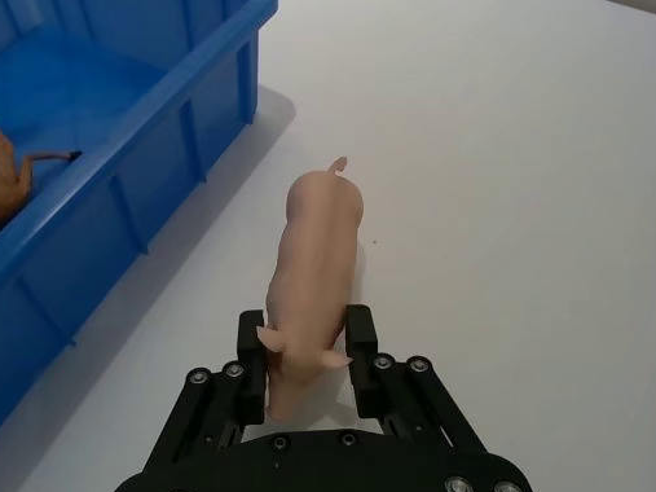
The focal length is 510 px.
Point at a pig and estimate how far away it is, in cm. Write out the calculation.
Location: (311, 286)
Edges: (269, 284), (350, 292)
Span in pixels = √((350 − 269)² + (292 − 284)²) = 81 px
Real span ≈ 2.8 cm
Distance from the camera = focal length × real span ÷ span in pixels = 510 × 2.8 ÷ 81 = 17.6 cm
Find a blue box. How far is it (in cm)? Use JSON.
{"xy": [98, 42], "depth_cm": 30.7}
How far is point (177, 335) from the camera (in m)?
0.203
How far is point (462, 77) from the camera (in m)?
0.320
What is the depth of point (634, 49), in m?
0.344
